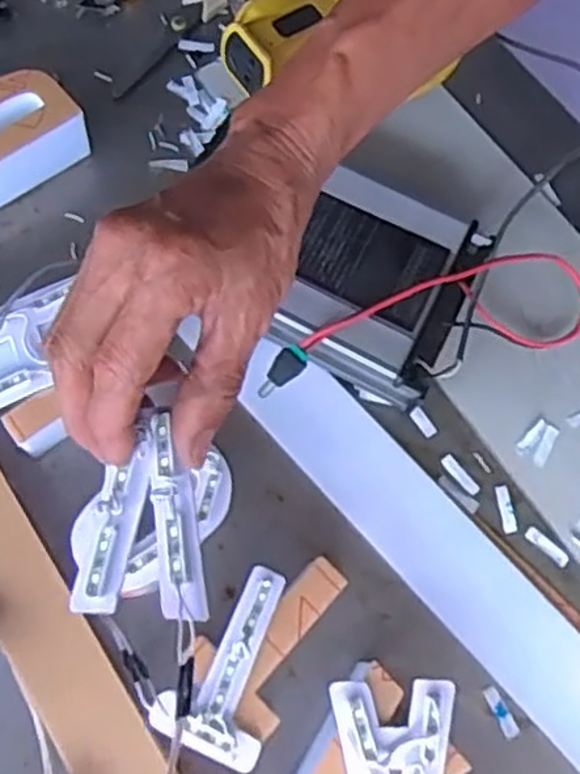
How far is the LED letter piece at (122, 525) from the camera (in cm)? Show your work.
Endpoints: (166, 412), (77, 613)
Physical span ≈ 8.6 cm
Apparent span = √((166 - 77)² + (613 - 412)²) = 220 px
Focal length ≈ 820 px
Depth = focal length · physical span / apparent span = 820 · 8.6 / 220 = 32.1 cm
